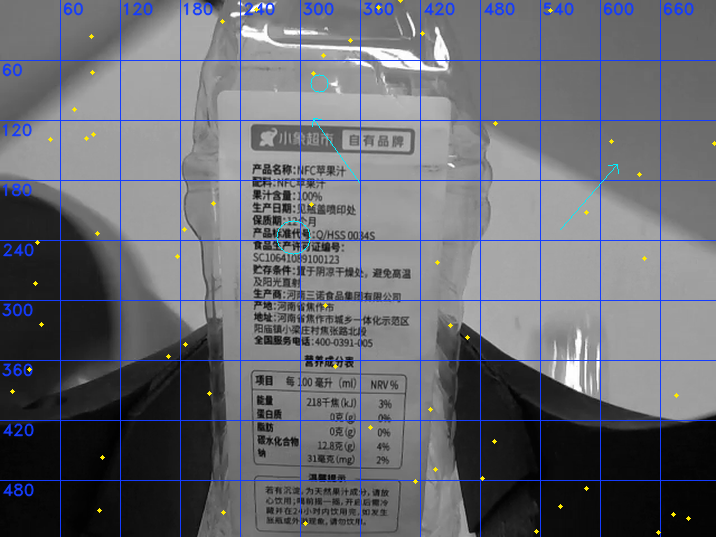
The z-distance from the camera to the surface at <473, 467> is 101 millimeters.
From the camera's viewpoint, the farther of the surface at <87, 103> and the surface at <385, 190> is the surface at <87, 103>.
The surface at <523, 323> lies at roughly 492 millimeters from the camera.
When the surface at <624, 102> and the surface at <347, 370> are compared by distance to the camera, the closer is the surface at <347, 370>.
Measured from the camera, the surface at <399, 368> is 98 millimeters away.
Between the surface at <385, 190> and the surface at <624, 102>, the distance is 469 millimeters.
